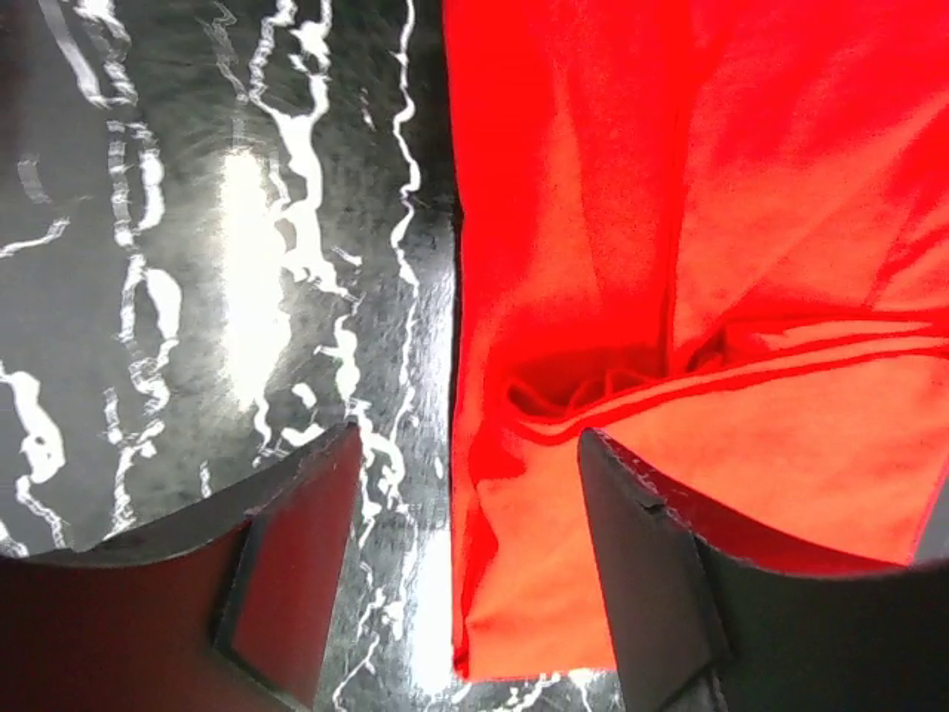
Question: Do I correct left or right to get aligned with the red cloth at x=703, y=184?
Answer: right

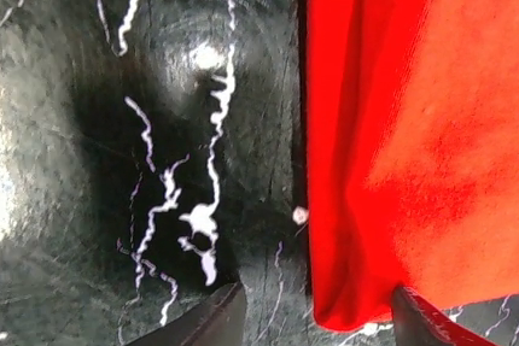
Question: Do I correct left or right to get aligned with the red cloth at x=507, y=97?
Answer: right

